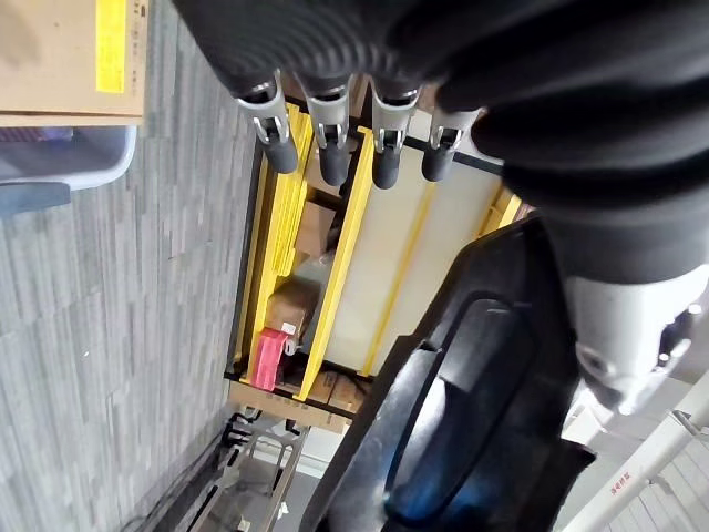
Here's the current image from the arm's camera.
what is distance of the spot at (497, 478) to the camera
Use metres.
0.195 metres
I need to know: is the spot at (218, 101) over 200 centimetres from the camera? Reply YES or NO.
NO
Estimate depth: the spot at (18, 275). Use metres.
0.746 metres
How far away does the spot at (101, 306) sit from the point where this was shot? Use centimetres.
101.3 centimetres
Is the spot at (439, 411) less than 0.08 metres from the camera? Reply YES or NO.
NO
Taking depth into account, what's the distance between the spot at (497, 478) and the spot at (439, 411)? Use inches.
2.4 inches
